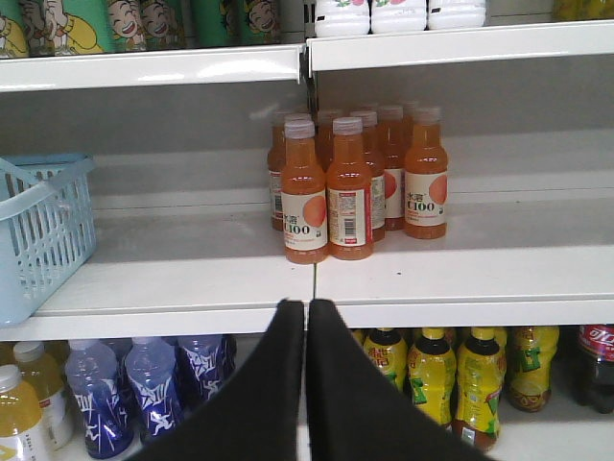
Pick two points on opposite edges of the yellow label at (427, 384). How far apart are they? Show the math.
Physical size ~ 5.8 cm
Edges: (410, 383), (452, 387)
Size in the image = sqrt((452 - 410)**2 + (387 - 383)**2) = 42 px
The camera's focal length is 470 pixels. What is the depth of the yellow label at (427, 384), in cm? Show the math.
Depth = focal length * physical size / size in the image = 470 * 5.8 / 42 = 64.9 cm
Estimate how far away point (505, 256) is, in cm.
65.8
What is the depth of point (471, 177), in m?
0.86
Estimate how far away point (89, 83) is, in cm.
47.7
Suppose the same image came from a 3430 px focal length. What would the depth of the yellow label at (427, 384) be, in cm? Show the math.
Depth = focal length * physical size / size in the image = 3430 * 5.8 / 42 = 473.7 cm
